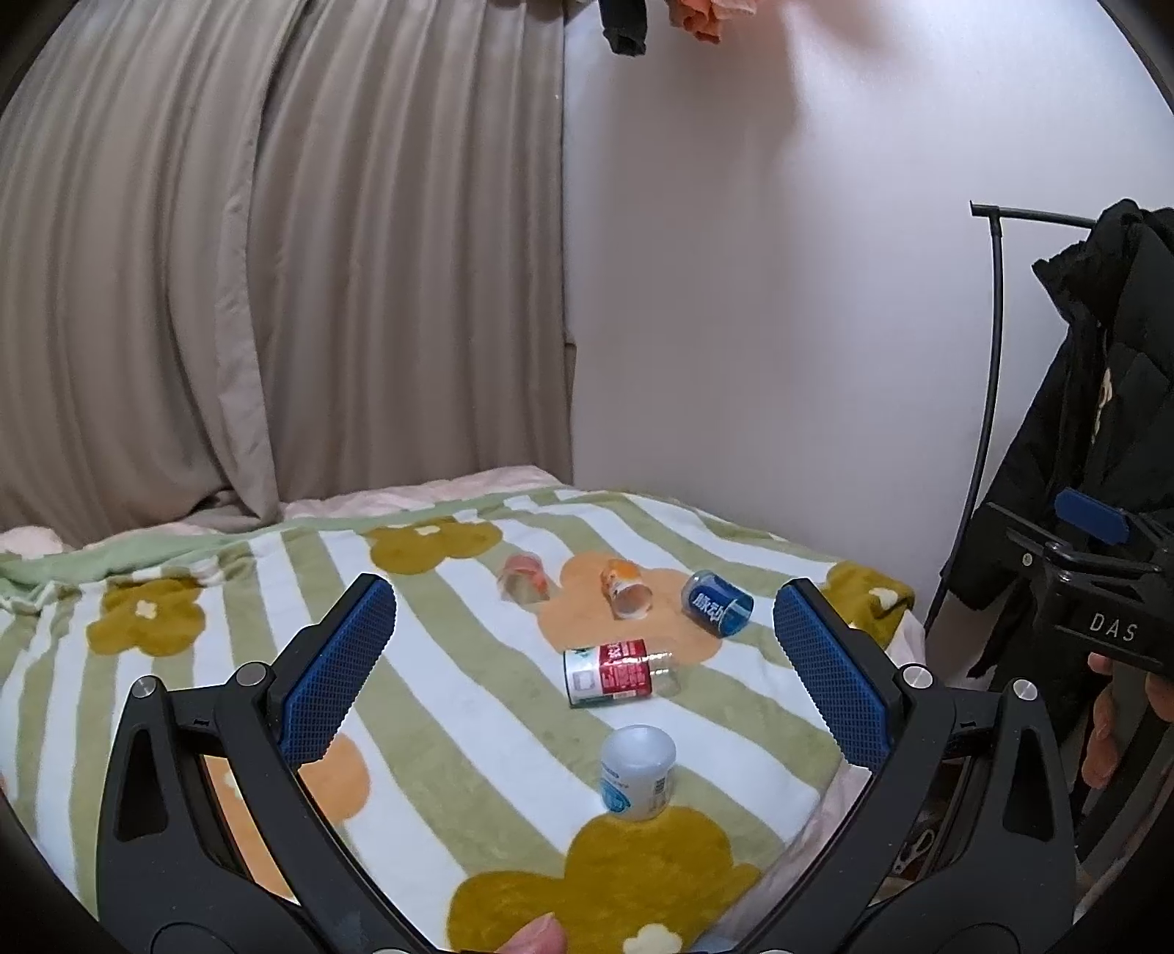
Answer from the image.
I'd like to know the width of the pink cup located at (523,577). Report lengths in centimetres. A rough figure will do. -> About 7 cm
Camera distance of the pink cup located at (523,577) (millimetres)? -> About 648 mm
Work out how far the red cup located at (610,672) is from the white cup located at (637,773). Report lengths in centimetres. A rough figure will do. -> About 16 cm
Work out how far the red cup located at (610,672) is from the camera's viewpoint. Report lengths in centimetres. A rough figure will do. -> About 45 cm
